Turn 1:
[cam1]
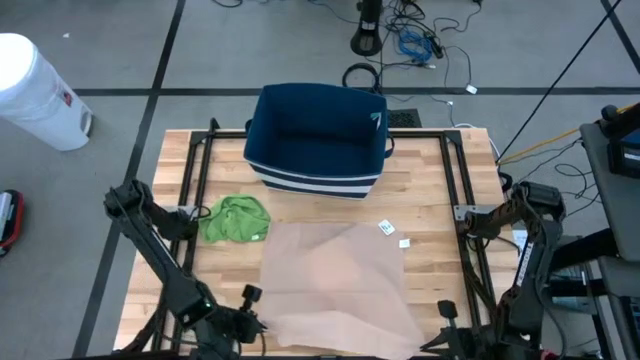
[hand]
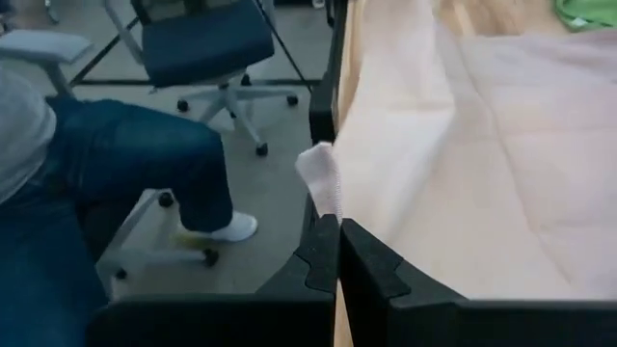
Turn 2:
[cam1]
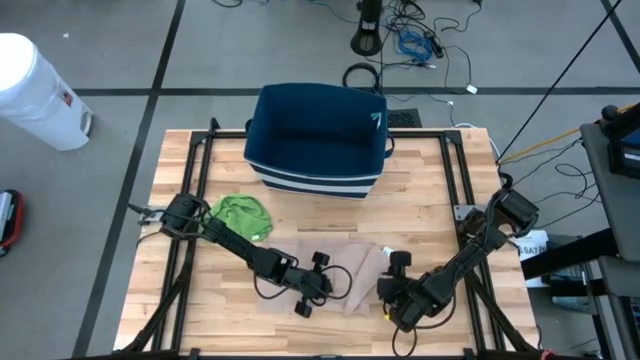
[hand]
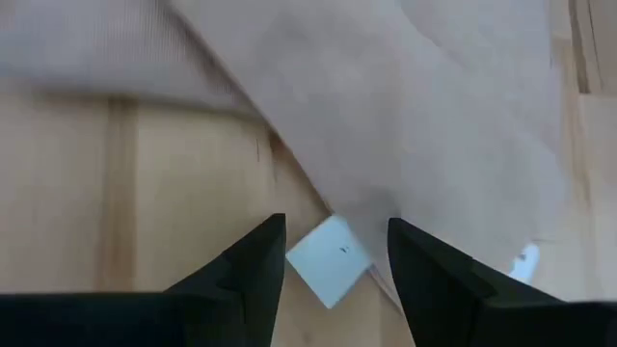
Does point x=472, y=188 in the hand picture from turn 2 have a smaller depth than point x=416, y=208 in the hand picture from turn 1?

yes

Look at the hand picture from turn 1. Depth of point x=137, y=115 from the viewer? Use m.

0.715 meters

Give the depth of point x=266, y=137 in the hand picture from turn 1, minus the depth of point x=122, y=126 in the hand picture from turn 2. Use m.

1.453 meters

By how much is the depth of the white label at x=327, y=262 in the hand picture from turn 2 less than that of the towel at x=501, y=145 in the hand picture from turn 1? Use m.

0.215 meters

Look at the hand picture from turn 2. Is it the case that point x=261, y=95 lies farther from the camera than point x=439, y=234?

no

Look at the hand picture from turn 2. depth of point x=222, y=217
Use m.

0.108 meters

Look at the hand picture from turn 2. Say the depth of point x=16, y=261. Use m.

0.089 meters

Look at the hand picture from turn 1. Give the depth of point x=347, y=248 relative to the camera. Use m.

0.087 meters

